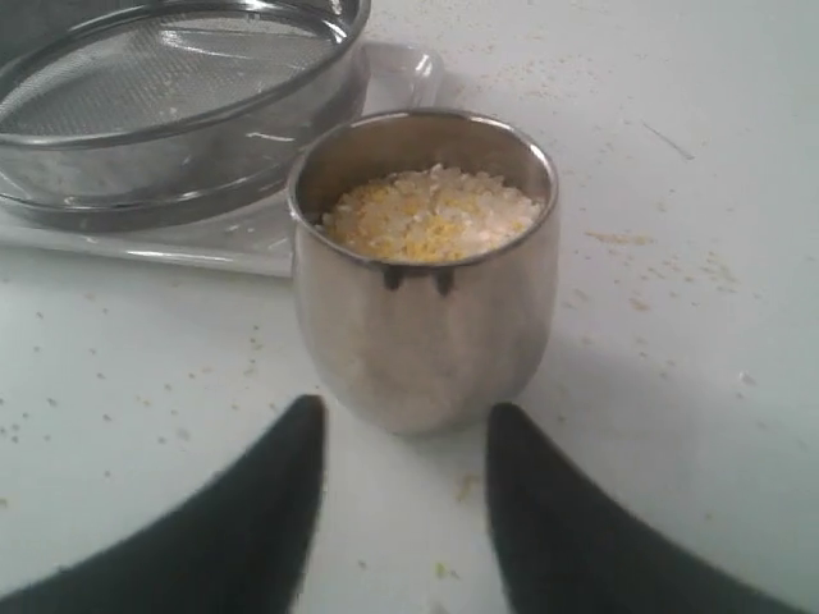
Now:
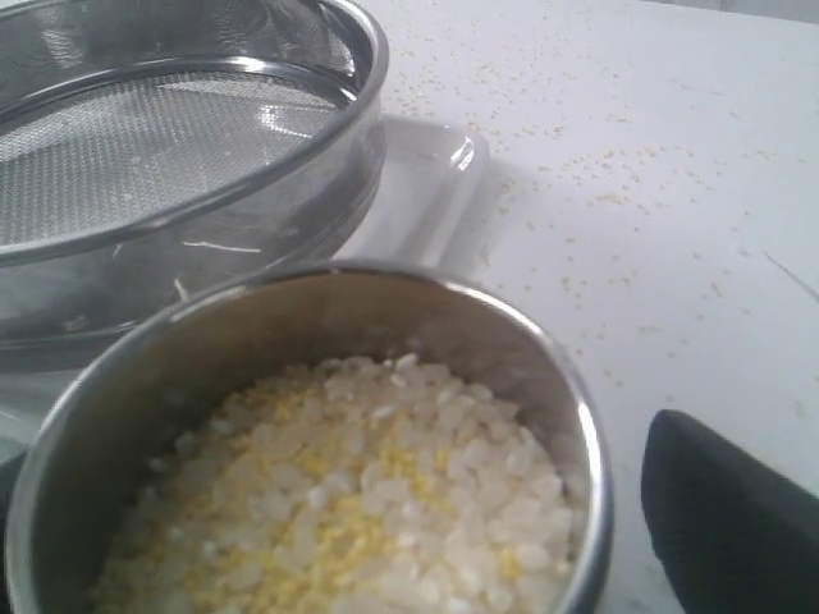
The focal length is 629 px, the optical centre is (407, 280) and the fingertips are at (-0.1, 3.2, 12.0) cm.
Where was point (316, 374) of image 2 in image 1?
[386, 181]
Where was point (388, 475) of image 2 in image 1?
[448, 207]
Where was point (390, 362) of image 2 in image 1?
[426, 171]
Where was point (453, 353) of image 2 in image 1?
[461, 160]
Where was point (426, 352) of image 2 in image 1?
[445, 163]
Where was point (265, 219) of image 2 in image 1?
[301, 112]
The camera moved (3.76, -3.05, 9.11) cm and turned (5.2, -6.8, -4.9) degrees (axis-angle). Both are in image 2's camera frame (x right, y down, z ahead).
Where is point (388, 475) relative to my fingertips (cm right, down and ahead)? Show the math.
Match in image 1: (448, 207)
Lens distortion: small
Without the rotation = (448, 207) rotated by (-5.2, 6.8, 4.9) degrees = (527, 271)
Disparity in y = 271 - 475 = -204 px
Pixels from centre = 271 - 280 = -9 px
Depth = (focal length * move down - pixels from centre * move ahead) / disparity = (629 * (-3.05) - (-9) * 9.11) / (-204) = (-1918.45 - (-81.99)) / (-204) = -1836.46 / (-204) = 9.0 cm
Right of the camera = (x - centre x) * depth / focal length = (388 - 407) * 9.0 / 629 = -0.3 cm
Down from the camera = (y - centre y) * depth / focal length = (475 - 280) * 9.0 / 629 = 2.8 cm
Offset = (right, down, depth) - fingertips = (-0.3, 2.8, 9.0) - (-0.1, 3.2, 12.0) = (-0.2, -0.4, -3.0) cm
Between the fingers? maybe
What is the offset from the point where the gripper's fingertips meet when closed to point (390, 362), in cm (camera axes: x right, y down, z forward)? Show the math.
Match in image 1: (426, 171)
Lens distortion: small
Without the rotation = (426, 171) rotated by (-5.2, 6.8, 4.9) degrees = (508, 233)
Disparity in y = 233 - 362 = -129 px
Pixels from centre = 233 - 280 = -47 px
Depth = (focal length * move down - pixels from centre * move ahead) / disparity = (629 * (-3.05) - (-47) * 9.11) / (-129) = (-1918.45 - (-428.17)) / (-129) = -1490.28 / (-129) = 11.6 cm
Right of the camera = (x - centre x) * depth / focal length = (390 - 407) * 11.6 / 629 = -0.3 cm
Down from the camera = (y - centre y) * depth / focal length = (362 - 280) * 11.6 / 629 = 1.5 cm
Offset = (right, down, depth) - fingertips = (-0.3, 1.5, 11.6) - (-0.1, 3.2, 12.0) = (-0.2, -1.7, -0.4) cm
Between the fingers? maybe
